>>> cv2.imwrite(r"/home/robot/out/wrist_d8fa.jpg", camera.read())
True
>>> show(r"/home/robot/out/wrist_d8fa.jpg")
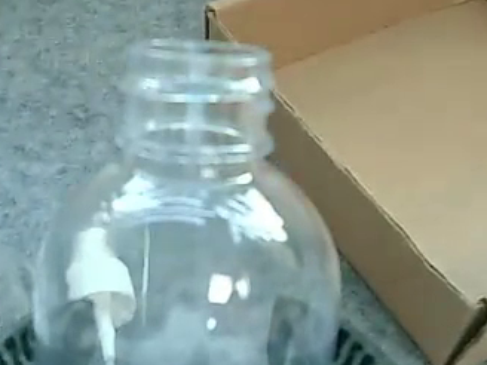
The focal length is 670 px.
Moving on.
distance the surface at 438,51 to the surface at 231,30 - 10cm
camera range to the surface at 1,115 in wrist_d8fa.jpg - 27cm
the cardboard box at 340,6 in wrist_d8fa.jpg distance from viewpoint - 29cm
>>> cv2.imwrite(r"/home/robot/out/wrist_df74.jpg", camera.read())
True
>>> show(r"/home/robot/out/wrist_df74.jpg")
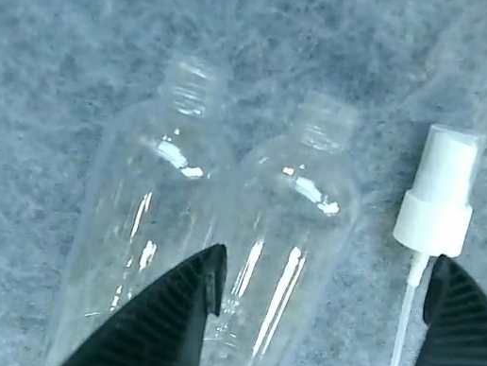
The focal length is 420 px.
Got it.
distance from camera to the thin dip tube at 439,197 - 14cm
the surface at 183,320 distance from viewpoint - 9cm
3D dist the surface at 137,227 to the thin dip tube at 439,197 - 11cm
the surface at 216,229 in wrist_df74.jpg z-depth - 16cm
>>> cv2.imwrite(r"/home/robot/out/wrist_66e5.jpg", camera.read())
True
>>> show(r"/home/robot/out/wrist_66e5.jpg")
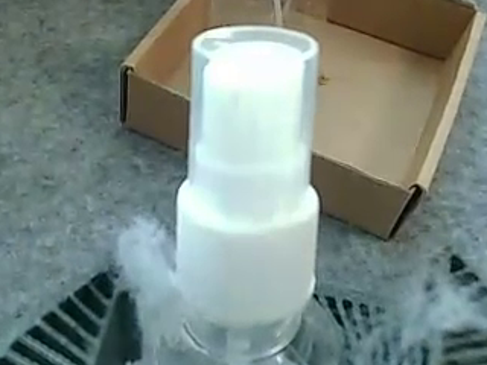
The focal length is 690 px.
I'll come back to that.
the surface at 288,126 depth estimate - 10cm
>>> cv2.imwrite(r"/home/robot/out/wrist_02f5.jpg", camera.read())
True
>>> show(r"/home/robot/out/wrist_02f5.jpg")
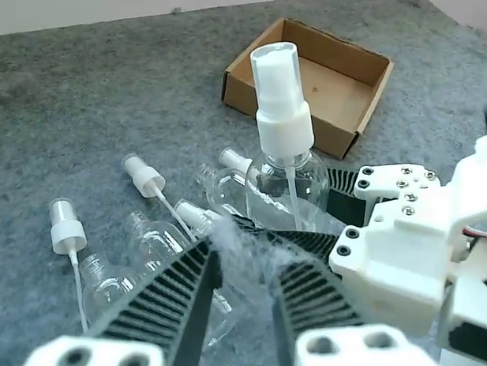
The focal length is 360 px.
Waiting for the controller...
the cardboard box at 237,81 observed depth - 36cm
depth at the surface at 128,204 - 30cm
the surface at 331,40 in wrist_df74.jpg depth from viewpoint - 14cm
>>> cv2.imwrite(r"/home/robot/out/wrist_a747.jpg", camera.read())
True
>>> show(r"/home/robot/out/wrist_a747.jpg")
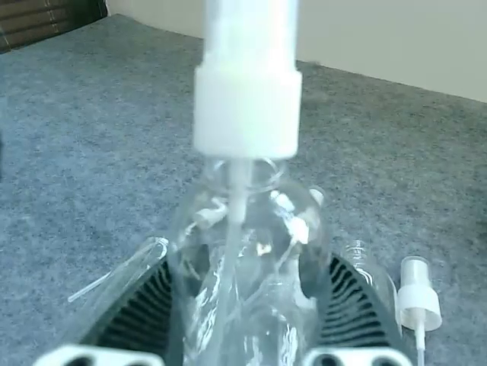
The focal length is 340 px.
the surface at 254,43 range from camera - 7cm
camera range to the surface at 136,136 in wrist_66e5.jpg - 35cm
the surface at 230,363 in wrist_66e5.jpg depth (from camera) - 11cm
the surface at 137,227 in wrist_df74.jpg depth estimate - 16cm
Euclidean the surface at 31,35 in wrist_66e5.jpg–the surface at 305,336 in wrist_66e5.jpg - 33cm
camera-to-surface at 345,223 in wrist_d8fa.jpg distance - 22cm
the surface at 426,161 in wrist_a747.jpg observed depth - 31cm
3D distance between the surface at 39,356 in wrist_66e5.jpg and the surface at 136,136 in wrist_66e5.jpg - 26cm
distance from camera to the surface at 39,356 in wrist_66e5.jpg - 10cm
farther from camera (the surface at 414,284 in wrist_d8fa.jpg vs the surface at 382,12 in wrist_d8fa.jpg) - the surface at 382,12 in wrist_d8fa.jpg
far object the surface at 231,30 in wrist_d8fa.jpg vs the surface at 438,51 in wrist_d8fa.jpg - the surface at 438,51 in wrist_d8fa.jpg
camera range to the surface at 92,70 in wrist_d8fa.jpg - 29cm
